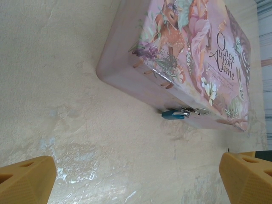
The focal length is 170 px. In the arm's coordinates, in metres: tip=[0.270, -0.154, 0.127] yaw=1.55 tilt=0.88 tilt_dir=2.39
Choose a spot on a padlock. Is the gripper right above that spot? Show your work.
Padlock: pixel (173, 113)
Going straight down, the gripper lands at: (70, 144)
Offset right in the picture ≈ 0.129 m
Offset up in the picture ≈ 0.039 m
Picture right, in the arm's axes = (cos(yaw), sin(yaw)) = (cos(1.55), sin(1.55)) = (0.021, 1.000)
Picture up, in the arm's axes = (-sin(yaw), cos(yaw)) = (-1.000, 0.021)
Move = offset right × picture right + offset up × picture up = 0.129 × (0.021, 1.000) + 0.039 × (-1.000, 0.021) = (-0.036, 0.130) m
New position = tip + move = (0.270, -0.154) + (-0.036, 0.130) = (0.234, -0.024) m
Distance to move = √((-0.036)² + 0.130²) = 0.135 m
Lined up (within 0.02 m)? 0.135 ≥ 0.02, so no
